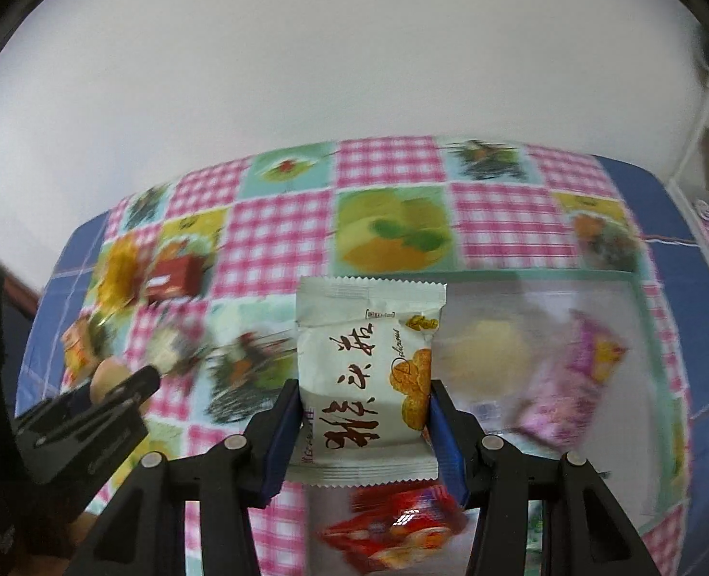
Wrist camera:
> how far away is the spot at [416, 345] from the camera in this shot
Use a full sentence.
Seen from the camera, the spot at [416, 345] lies at a depth of 11 centimetres.
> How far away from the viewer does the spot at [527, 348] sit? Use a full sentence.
Seen from the camera, the spot at [527, 348] lies at a depth of 17 centimetres.
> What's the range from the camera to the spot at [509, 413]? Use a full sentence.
From the lens, the spot at [509, 413] is about 16 centimetres away.
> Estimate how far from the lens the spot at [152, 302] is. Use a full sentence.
Along the camera's viewing axis, the spot at [152, 302] is 28 centimetres out.
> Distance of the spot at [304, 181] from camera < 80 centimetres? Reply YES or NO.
YES
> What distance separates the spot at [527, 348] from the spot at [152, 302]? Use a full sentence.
The straight-line distance between the spot at [527, 348] and the spot at [152, 302] is 37 centimetres.
